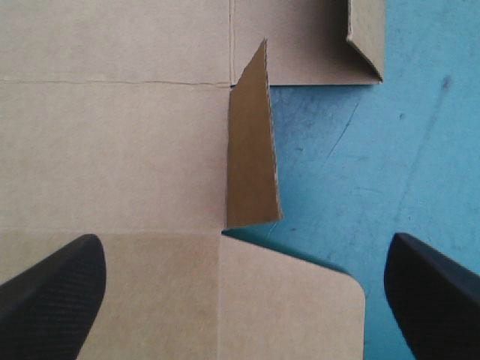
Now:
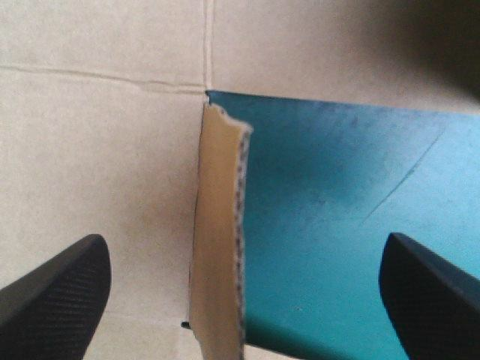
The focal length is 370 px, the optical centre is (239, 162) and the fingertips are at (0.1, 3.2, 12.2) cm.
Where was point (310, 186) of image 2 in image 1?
[293, 139]
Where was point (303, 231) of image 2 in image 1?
[292, 170]
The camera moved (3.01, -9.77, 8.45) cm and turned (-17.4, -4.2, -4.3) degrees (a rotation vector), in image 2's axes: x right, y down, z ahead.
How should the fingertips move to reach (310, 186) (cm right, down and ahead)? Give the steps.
Same point in image 1: (293, 139)
Lens distortion: small
Corrected for the turn = (293, 139) rotated by (17.4, 4.2, 4.3) degrees = (332, 25)
Shift in y = 25 - 186 = -161 px
Pixels from centre = 25 - 162 = -137 px
Depth = (focal length × move down - pixels from centre × move ahead) / shift = (370 × (-9.77) - (-137) × 8.45) / (-161) = (-3614.9 - (-1157.65)) / (-161) = -2457.25 / (-161) = 15.3 cm
Right of the camera = (x - centre x) × depth / focal length = (310 - 239) × 15.3 / 370 = 2.9 cm
Down from the camera = (y - centre y) × depth / focal length = (186 - 162) × 15.3 / 370 = 1.0 cm
Offset = (right, down, depth) - fingertips = (2.9, 1.0, 15.3) - (0.1, 3.2, 12.2) = (2.8, -2.2, 3.1) cm
If I closed now, would that point be between the fingertips? no
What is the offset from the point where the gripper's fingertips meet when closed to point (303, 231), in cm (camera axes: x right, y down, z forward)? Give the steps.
Same point in image 1: (292, 170)
Lens distortion: small
Corrected for the turn = (292, 170) rotated by (17.4, 4.2, 4.3) degrees = (326, 59)
Shift in y = 59 - 231 = -172 px
Pixels from centre = 59 - 162 = -103 px
Depth = (focal length × move down - pixels from centre × move ahead) / shift = (370 × (-9.77) - (-103) × 8.45) / (-172) = (-3614.9 - (-870.35)) / (-172) = -2744.55 / (-172) = 16.0 cm
Right of the camera = (x - centre x) × depth / focal length = (303 - 239) × 16.0 / 370 = 2.8 cm
Down from the camera = (y - centre y) × depth / focal length = (231 - 162) × 16.0 / 370 = 3.0 cm
Offset = (right, down, depth) - fingertips = (2.8, 3.0, 16.0) - (0.1, 3.2, 12.2) = (2.7, -0.2, 3.8) cm
If I closed now, would that point be between the fingertips? no
